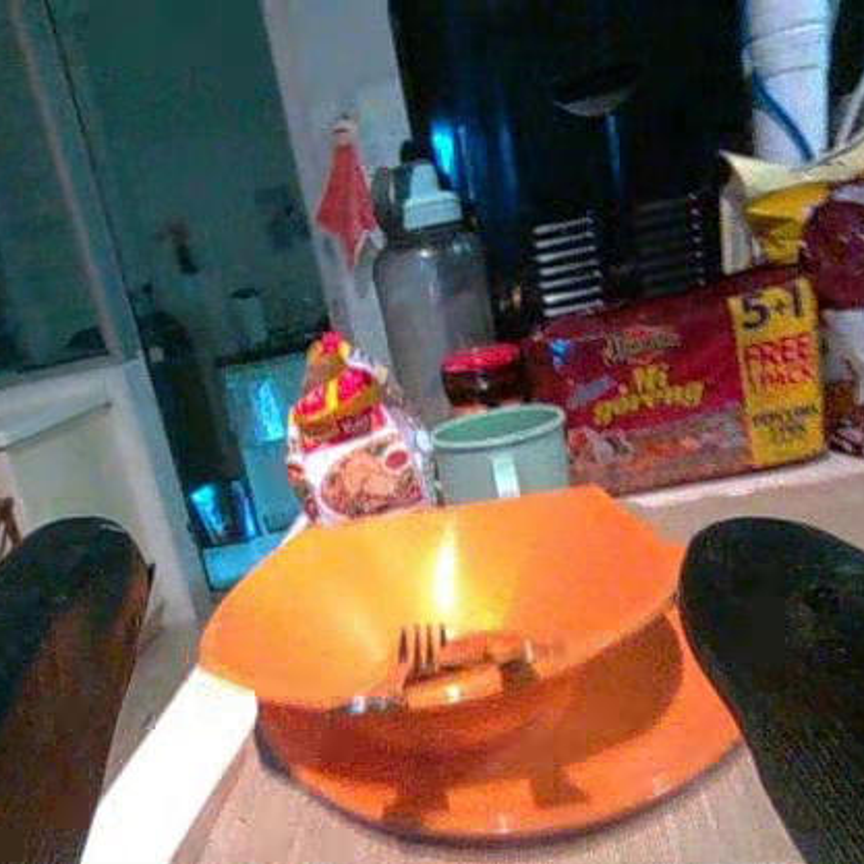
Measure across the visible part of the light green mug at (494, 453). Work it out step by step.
True size ≈ 7.3 cm
Edges: (436, 462), (564, 443)
Size in pixels = sqrt((564 - 436)^2 + (462 - 443)^2) = 129 px
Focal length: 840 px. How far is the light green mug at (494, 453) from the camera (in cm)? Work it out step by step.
Distance from the camera = focal length * true size / size in pixels = 840 * 7.3 / 129 = 47.5 cm
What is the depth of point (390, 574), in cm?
40.6
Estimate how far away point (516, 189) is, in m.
0.70
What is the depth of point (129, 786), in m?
0.35
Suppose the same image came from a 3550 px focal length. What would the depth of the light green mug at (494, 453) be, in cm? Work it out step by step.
Distance from the camera = focal length * true size / size in pixels = 3550 * 7.3 / 129 = 200.9 cm
